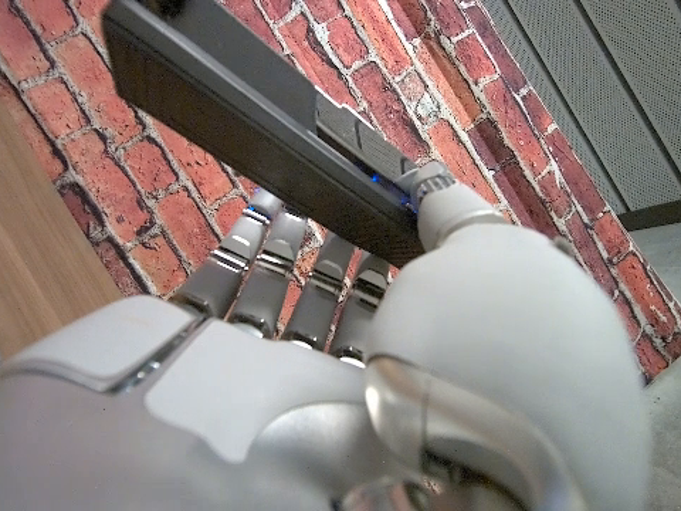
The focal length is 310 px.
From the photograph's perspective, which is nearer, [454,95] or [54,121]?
[54,121]

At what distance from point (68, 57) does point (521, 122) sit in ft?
2.693

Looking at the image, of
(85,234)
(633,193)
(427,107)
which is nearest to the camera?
(85,234)

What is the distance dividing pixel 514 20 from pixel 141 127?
4.703 feet

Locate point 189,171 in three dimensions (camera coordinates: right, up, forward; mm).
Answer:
(-258, 132, 530)

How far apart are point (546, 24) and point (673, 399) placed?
120.6 centimetres

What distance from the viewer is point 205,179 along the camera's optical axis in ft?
1.748

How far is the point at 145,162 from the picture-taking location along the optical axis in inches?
20.50

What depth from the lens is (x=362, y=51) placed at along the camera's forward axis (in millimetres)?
610

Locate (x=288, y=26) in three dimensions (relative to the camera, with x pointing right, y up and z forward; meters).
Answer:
(-0.096, 0.386, 0.586)

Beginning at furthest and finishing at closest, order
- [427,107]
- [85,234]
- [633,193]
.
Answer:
[633,193], [427,107], [85,234]

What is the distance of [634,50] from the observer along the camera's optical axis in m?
1.069

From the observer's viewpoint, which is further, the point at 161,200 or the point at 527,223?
the point at 527,223

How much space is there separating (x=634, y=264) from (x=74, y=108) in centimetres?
109.1

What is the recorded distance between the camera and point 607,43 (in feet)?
3.654

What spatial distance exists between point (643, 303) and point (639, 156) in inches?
32.47

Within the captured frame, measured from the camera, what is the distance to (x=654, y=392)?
67.0 centimetres

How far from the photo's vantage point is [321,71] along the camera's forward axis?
23.24 inches

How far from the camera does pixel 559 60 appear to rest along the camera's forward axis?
125.6cm

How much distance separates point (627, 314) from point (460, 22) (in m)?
0.642

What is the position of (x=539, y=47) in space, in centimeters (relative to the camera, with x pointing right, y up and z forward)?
(77.2, 74.5, 128.9)

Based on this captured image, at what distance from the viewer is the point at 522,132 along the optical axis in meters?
0.647

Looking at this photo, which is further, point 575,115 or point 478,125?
point 575,115
